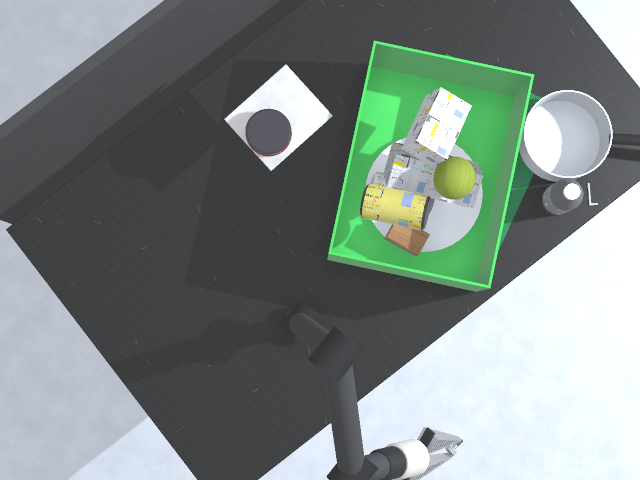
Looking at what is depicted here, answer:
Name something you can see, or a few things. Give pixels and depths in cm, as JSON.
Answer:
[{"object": "bottle", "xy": [562, 196], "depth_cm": 258.8}, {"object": "can", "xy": [395, 206], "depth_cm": 253.7}]

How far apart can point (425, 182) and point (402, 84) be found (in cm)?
25.9

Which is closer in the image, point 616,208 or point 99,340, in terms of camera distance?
point 99,340

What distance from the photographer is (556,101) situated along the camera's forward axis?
8.976ft

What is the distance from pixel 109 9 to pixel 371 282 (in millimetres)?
1148

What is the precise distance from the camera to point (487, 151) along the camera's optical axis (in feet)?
8.957

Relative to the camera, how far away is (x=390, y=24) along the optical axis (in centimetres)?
275.0

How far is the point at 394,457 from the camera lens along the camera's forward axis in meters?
2.167

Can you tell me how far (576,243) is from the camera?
338.7cm

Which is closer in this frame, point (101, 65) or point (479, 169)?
point (101, 65)

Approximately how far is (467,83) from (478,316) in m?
0.837

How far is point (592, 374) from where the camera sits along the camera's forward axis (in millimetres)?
3366

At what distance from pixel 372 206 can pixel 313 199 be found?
0.213m

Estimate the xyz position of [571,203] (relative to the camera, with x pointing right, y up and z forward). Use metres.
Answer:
(0.473, 0.069, 2.594)

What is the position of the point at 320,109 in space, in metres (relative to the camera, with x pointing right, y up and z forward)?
(0.001, 0.242, 2.561)

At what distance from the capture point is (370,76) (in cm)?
273.9

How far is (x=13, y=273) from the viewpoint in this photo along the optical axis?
3.378 meters

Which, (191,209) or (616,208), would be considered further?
(616,208)
